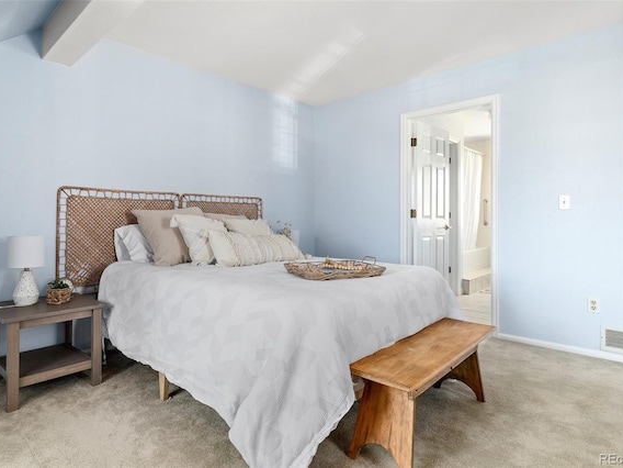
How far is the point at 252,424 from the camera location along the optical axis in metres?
1.42

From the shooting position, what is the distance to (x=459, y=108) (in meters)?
3.51

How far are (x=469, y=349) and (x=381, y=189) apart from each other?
100 inches

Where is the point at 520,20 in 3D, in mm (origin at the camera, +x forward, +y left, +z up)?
(2695, -1481, 1511)

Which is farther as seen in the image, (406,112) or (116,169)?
(406,112)

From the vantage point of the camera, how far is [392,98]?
402 centimetres

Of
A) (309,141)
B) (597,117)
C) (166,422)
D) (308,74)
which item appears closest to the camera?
(166,422)

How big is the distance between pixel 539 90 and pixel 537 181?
74 centimetres

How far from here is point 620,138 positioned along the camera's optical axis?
273 centimetres

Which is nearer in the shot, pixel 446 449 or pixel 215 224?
pixel 446 449

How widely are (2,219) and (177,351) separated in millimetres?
1585

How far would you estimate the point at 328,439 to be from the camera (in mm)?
1739

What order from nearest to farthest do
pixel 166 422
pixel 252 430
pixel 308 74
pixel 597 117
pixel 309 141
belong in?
pixel 252 430
pixel 166 422
pixel 597 117
pixel 308 74
pixel 309 141

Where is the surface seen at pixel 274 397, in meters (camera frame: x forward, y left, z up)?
(1.44, 0.14, -0.61)

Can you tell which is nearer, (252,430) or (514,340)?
(252,430)

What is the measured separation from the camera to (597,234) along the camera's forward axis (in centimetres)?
283

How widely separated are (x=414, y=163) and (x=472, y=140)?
12.8ft

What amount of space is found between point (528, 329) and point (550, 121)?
5.56 ft

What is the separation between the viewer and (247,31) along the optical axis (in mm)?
2870

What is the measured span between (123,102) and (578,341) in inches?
158

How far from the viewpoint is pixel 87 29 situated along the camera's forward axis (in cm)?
226

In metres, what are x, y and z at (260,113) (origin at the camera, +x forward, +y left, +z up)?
(4.09, 0.54, 1.27)

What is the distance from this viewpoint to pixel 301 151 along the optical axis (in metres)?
4.57
